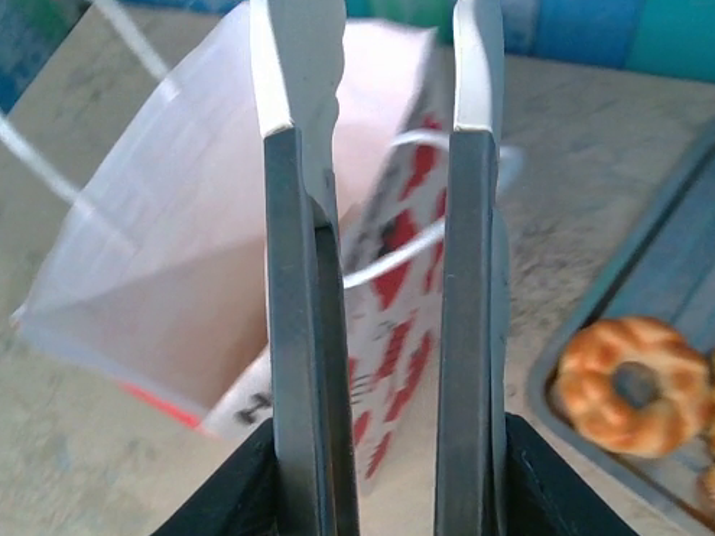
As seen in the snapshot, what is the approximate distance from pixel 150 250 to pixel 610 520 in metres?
0.300

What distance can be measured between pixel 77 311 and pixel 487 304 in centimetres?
25.2

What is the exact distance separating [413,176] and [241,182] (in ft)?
0.418

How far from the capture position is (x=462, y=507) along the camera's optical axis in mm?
76

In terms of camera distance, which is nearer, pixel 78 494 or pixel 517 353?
pixel 517 353

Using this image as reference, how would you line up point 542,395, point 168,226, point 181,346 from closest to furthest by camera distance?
point 168,226 < point 181,346 < point 542,395

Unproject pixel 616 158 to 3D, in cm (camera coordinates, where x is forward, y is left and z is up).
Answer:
(51.3, -24.1, 10.2)

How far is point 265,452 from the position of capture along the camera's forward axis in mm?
80

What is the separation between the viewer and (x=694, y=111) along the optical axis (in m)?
0.515

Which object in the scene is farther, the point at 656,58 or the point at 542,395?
the point at 656,58

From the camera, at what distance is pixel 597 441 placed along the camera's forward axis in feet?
1.319

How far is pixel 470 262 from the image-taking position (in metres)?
0.084

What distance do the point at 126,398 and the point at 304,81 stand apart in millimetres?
483

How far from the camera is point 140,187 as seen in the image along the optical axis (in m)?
0.303

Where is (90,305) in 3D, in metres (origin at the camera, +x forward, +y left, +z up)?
(0.289, 0.133, -0.019)

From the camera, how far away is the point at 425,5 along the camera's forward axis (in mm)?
601

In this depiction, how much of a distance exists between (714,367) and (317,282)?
41.9 cm

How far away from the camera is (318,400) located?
0.083m

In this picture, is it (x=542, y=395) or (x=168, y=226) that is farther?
(x=542, y=395)

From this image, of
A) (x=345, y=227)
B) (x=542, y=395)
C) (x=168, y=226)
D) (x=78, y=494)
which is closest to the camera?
(x=345, y=227)

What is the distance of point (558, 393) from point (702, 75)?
1.180 ft

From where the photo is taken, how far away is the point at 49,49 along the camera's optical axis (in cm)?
81.9

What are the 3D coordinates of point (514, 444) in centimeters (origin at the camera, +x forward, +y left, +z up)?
(8.0, -2.2, -2.5)
